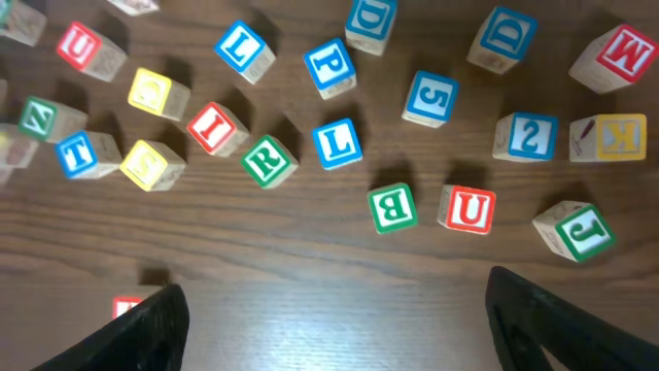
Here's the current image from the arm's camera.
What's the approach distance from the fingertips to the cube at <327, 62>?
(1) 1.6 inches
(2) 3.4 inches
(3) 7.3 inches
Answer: (3) 7.3 inches
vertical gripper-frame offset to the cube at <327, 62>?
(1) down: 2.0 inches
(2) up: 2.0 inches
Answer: (2) up: 2.0 inches
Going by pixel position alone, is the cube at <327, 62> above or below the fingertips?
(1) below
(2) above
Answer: (2) above
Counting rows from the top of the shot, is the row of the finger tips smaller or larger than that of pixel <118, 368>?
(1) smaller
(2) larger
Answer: (1) smaller
